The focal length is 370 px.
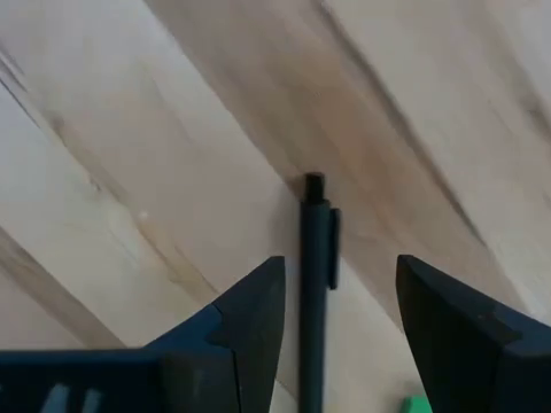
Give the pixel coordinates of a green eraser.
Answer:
[416, 404]

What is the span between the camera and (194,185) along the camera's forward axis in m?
0.13

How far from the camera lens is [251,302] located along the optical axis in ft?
0.25

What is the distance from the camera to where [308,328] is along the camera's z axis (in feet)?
0.45

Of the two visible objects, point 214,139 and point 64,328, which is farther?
point 64,328

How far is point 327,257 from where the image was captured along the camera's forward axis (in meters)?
0.13

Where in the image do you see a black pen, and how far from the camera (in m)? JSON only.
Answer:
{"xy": [315, 291], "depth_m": 0.131}

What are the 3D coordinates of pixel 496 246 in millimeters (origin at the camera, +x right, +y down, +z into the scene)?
(79, 14, 126)

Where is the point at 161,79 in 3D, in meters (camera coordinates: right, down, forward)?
(-0.035, -0.039, 0.117)

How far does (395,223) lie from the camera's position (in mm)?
125

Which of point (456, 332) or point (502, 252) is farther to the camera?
point (502, 252)

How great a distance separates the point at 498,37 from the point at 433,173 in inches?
1.78

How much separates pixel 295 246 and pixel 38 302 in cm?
9.6

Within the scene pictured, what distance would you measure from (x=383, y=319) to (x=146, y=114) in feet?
0.36

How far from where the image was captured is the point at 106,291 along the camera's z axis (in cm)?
13.9

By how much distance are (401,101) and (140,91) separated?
8.1 cm

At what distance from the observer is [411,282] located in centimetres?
9.0

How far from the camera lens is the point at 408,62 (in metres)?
0.11

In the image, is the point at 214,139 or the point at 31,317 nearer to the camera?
the point at 214,139
